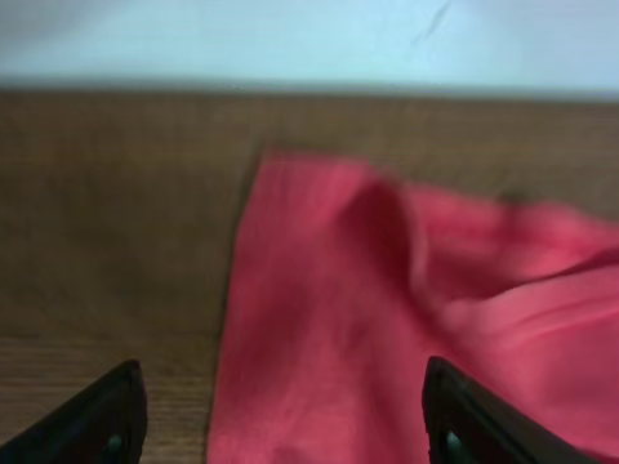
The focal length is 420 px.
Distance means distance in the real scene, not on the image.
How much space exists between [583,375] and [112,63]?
18.7cm

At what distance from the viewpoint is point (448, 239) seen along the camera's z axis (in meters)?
0.142

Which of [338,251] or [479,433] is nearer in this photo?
[479,433]

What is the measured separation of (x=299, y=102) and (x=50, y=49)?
88mm

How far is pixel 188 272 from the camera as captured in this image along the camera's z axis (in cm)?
13.1

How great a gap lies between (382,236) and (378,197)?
0.014 m

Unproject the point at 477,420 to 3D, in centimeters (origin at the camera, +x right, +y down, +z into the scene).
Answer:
(2.8, 3.2, 7.1)

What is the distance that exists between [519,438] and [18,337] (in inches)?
5.15

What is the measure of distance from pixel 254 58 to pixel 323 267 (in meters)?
0.078

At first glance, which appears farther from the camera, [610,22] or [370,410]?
[610,22]

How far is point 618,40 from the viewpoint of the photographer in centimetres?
16.8

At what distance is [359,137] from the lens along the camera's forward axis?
14.9 cm

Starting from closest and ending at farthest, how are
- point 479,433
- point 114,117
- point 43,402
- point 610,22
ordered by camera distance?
1. point 479,433
2. point 43,402
3. point 114,117
4. point 610,22

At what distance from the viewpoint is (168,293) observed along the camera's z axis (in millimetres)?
128

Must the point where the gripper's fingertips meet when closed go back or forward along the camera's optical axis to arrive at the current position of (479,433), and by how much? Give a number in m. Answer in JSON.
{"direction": "back", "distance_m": 0.024}

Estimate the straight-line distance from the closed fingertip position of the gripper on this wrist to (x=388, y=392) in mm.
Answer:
45

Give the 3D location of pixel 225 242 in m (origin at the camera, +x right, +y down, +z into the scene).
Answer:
(-0.027, 0.004, 0.134)

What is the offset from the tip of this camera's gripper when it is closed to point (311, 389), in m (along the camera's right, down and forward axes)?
(0.006, 0.013, 0.029)

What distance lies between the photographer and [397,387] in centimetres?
12.7

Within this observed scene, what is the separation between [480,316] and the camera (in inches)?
5.36

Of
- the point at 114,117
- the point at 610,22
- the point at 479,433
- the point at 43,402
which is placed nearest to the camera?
the point at 479,433

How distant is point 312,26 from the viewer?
0.152 metres

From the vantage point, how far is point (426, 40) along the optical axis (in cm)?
15.7

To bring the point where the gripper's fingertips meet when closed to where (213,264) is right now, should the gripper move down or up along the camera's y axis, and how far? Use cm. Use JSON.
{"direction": "up", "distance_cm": 2.4}

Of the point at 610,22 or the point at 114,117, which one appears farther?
the point at 610,22

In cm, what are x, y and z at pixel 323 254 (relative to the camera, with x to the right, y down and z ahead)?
(0.4, 0.7, 13.7)
